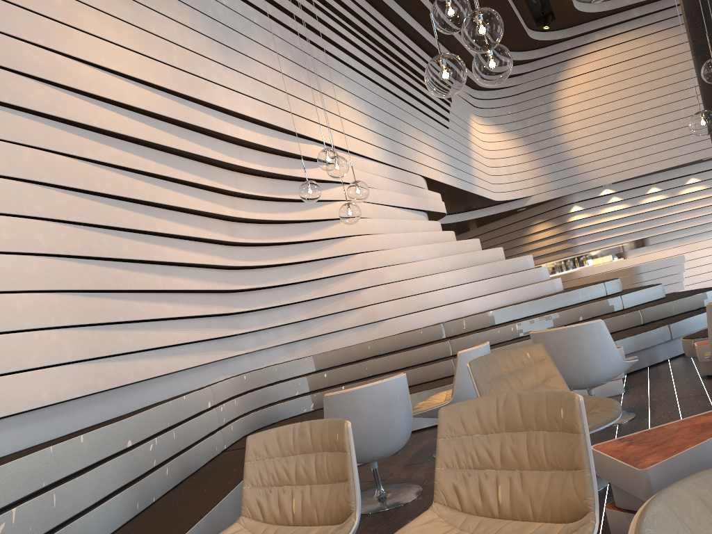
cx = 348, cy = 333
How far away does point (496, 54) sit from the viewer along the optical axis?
2.52m

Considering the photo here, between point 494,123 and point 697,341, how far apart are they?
9.13 meters

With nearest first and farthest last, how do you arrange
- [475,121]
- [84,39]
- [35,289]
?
[35,289], [84,39], [475,121]

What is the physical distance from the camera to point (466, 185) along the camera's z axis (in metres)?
10.6

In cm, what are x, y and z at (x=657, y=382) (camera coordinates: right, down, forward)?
(272, 43, 541)

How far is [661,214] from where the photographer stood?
44.2 feet

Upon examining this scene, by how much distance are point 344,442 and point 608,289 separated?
5.81 m

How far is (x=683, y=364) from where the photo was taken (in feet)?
19.4

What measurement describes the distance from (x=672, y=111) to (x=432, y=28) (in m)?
5.86

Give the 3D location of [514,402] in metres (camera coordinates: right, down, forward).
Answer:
(0.58, 0.24, 2.13)

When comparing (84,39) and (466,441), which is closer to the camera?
(466,441)

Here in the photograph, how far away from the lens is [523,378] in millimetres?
3615

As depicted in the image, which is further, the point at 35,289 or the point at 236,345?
the point at 236,345

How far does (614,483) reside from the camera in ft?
8.12

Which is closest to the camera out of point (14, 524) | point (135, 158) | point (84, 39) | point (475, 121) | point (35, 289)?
point (14, 524)

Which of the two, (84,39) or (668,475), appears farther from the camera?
(84,39)

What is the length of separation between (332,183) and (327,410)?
317 cm

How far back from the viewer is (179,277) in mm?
4249

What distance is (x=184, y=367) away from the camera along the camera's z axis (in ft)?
14.2

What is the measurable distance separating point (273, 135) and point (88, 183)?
2.16 m

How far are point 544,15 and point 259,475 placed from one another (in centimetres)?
1197

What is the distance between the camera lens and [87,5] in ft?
11.5

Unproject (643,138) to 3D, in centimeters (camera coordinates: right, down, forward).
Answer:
(608, -402, 1265)
